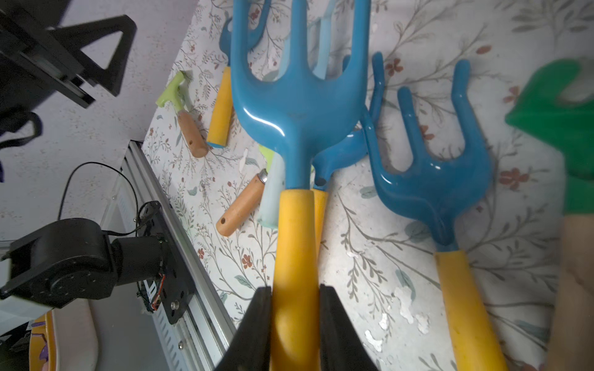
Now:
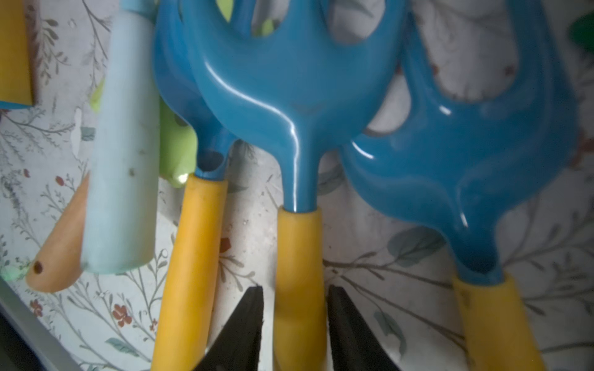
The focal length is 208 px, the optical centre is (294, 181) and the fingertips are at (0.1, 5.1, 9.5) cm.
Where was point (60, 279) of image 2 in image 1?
[229, 230]
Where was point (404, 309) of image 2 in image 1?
[414, 270]
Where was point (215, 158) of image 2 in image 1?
[321, 181]
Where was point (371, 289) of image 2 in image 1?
[394, 255]
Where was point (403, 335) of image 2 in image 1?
[414, 287]
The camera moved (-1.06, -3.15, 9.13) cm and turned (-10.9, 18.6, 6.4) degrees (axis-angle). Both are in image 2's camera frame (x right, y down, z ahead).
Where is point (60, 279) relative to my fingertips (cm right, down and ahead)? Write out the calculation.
Match in image 1: (229, 230)
Lens distortion: small
With the camera's turn undone = (229, 230) rotated by (10.9, -18.6, -6.4) degrees = (152, 206)
Shift in x = 152 - 60 = 92 px
Pixels from centre = 152 - 294 = -142 px
Depth = (focal length · move right - pixels from centre · move ahead) / shift = (208 · (-1.06) - (-142) · 9.13) / 92 = (-220.48 - (-1296.46)) / 92 = 1075.98 / 92 = 11.7 cm
Right of the camera ≈ -13.2 cm
Down from the camera ≈ 5.2 cm
From the fingertips = (right, down, depth) - fingertips = (-13.2, 5.2, 11.7) - (0.1, 5.1, 9.5) = (-13.3, 0.1, 2.2) cm
Between the fingers? no
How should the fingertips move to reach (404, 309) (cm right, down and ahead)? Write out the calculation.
Match in image 1: (414, 270)
Lens distortion: small
With the camera's turn undone = (414, 270) rotated by (10.9, -18.6, -6.4) degrees = (338, 211)
Shift in y = 211 - 309 = -98 px
Pixels from centre = 211 - 181 = 30 px
Depth = (focal length · move down - pixels from centre · move ahead) / shift = (208 · (-3.15) - 30 · 9.13) / (-98) = (-655.2 - 273.9) / (-98) = -929.1 / (-98) = 9.5 cm
Right of the camera ≈ 5.0 cm
Down from the camera ≈ 5.5 cm
From the fingertips = (right, down, depth) - fingertips = (5.0, 5.5, 9.5) - (0.1, 5.1, 9.5) = (4.9, 0.4, 0.0) cm
Between the fingers? maybe
